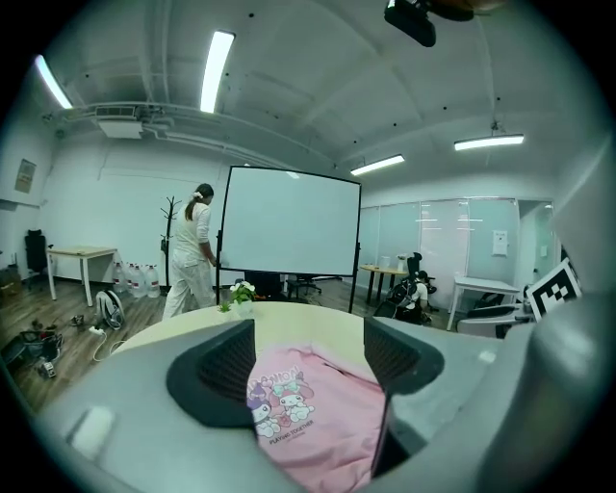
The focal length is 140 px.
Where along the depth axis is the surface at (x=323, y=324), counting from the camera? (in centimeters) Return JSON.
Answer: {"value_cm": 59.5}
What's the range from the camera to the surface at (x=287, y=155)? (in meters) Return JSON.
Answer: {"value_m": 3.211}
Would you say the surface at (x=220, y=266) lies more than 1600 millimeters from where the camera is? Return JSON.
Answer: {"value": false}
